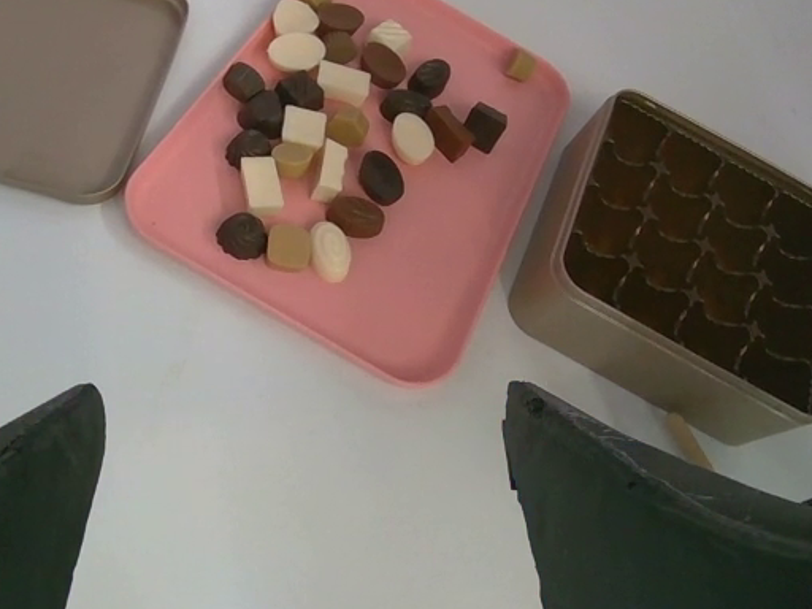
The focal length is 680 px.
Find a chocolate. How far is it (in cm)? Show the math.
Pixel: (378, 170)
Edge pixels: (362, 160), (400, 198)
Size in the image = √((400 − 362)² + (198 − 160)²) = 54 px
Physical size ≈ 3.4 cm
Depth = focal length × physical size ÷ size in the image = 680 × 3.4 ÷ 54 = 42.8 cm
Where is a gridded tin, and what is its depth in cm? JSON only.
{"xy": [677, 287], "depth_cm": 42.2}
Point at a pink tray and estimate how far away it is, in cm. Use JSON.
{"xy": [397, 316], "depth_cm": 41.4}
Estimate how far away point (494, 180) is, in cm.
47.5
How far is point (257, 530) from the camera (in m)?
0.35
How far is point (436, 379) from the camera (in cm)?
39.0
